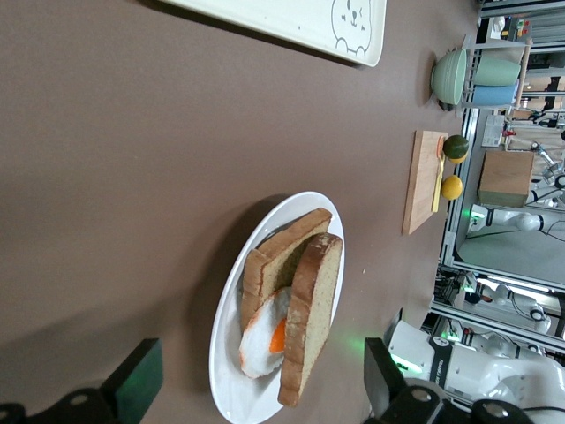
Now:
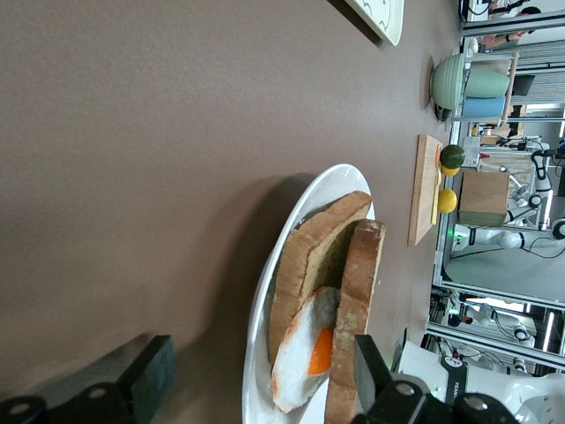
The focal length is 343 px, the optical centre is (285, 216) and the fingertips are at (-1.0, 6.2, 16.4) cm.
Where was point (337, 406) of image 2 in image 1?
[288, 376]
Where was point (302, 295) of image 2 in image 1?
[262, 295]
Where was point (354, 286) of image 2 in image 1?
[299, 291]
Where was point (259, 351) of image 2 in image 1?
[232, 332]
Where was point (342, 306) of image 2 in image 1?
[290, 305]
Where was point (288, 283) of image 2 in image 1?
[250, 287]
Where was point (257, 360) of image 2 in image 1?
[230, 339]
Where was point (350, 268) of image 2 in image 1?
[297, 277]
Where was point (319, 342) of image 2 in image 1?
[278, 329]
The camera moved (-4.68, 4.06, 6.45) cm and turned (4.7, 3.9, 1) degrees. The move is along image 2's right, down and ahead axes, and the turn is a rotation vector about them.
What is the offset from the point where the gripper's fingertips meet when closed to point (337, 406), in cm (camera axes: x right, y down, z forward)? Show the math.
Same point in image 1: (288, 376)
Lens distortion: small
Corrected for the turn = (288, 376) rotated by (-4.7, -3.9, -1) degrees = (267, 412)
Shift in x = 267 − 337 = -70 px
Pixels from centre = 267 − 285 = -18 px
Depth = (focal length × move right − pixels from centre × move ahead) ÷ shift = (343 × (-4.68) − (-18) × 6.45) ÷ (-70) = (-1605.24 − (-116.1)) ÷ (-70) = -1489.14 ÷ (-70) = 21.3 cm
Right of the camera ≈ 3.3 cm
Down from the camera ≈ 12.0 cm
From the fingertips = (right, down, depth) − fingertips = (3.3, 12.0, 21.3) − (-1.0, 6.2, 16.4) = (4.3, 5.8, 4.9) cm
Between the fingers? no
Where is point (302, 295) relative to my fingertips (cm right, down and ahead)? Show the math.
Same point in image 1: (262, 295)
Lens distortion: small
Corrected for the turn = (262, 295) rotated by (-4.7, -3.9, -1) degrees = (239, 327)
Shift in x = 239 − 302 = -63 px
Pixels from centre = 239 − 285 = -46 px
Depth = (focal length × move right − pixels from centre × move ahead) ÷ shift = (343 × (-4.68) − (-46) × 6.45) ÷ (-63) = (-1605.24 − (-296.7)) ÷ (-63) = -1308.54 ÷ (-63) = 20.8 cm
Right of the camera = (x − centre x) × depth ÷ focal length = (302 − 285) × 20.8 ÷ 343 = 1.0 cm
Down from the camera = (y − centre y) × depth ÷ focal length = (295 − 216) × 20.8 ÷ 343 = 4.8 cm
From the fingertips = (right, down, depth) − fingertips = (1.0, 4.8, 20.8) − (-1.0, 6.2, 16.4) = (2.0, -1.4, 4.4) cm
Between the fingers? no
